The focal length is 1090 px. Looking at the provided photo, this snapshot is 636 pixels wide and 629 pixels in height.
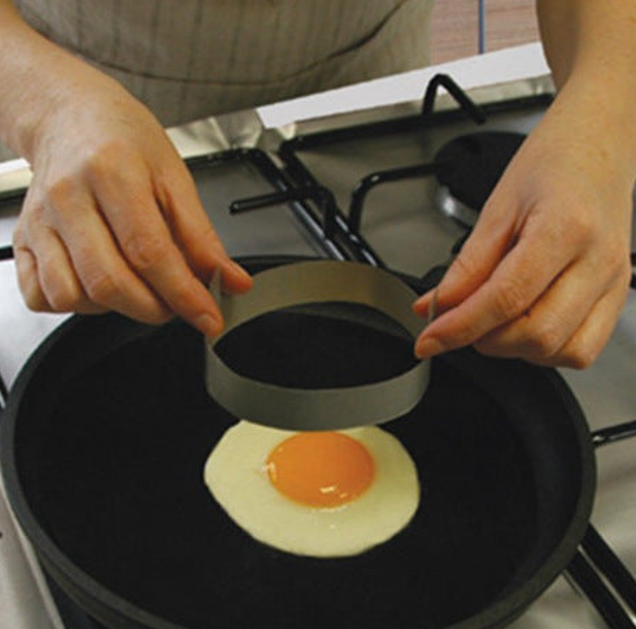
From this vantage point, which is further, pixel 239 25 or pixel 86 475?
pixel 239 25

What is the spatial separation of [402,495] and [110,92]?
0.31m

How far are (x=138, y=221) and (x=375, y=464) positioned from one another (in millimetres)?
213

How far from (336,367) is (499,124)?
1.40 feet

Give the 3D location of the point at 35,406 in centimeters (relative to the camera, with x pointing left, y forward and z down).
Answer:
(17, 66, 6)

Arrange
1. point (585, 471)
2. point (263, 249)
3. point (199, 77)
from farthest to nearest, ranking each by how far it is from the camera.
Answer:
point (199, 77) > point (263, 249) > point (585, 471)

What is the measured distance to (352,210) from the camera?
0.90 meters

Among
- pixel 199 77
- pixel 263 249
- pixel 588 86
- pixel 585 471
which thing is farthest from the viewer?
pixel 199 77

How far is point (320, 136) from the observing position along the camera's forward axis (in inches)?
40.0

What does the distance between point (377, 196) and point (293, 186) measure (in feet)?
0.25

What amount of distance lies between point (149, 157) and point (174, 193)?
1.0 inches

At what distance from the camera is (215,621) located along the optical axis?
57 centimetres

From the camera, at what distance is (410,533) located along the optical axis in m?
0.64

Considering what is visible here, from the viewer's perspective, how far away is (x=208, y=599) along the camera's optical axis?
58cm

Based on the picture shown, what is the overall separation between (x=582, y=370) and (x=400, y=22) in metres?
0.56

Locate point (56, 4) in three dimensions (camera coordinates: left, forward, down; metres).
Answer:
(0.25, 1.04, -0.29)

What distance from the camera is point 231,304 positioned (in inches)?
26.2

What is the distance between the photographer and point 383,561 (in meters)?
0.62

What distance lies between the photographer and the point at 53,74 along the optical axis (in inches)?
28.1

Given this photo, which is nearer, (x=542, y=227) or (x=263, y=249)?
(x=542, y=227)

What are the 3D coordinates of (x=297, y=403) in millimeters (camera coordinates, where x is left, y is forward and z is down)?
(10, 563, 46)

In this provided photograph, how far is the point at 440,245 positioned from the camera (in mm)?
923

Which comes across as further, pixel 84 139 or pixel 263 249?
pixel 263 249
